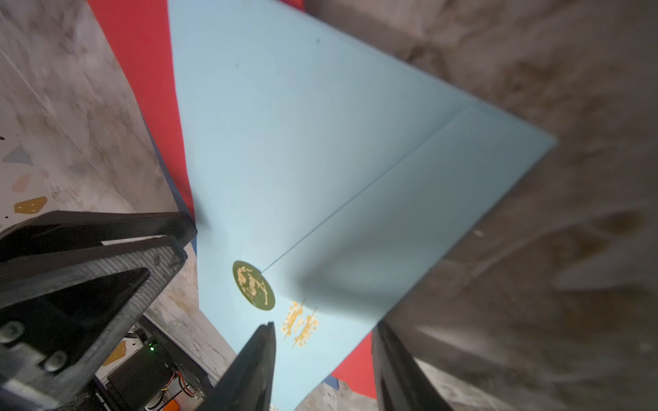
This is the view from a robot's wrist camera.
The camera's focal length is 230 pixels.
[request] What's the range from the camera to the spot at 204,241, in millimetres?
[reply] 142
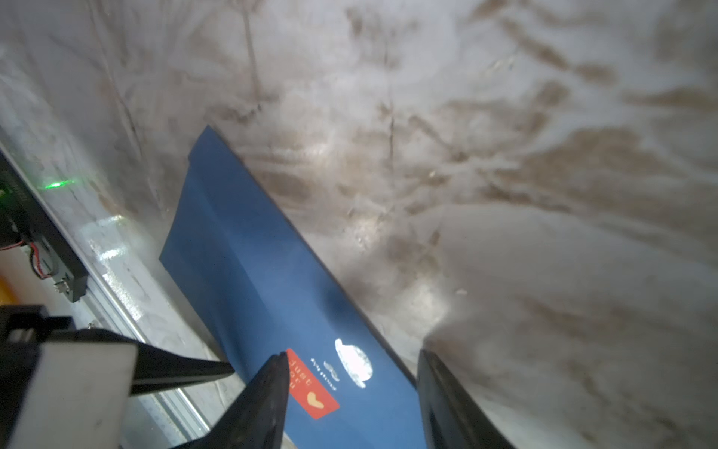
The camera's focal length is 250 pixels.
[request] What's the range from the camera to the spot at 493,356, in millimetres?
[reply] 81
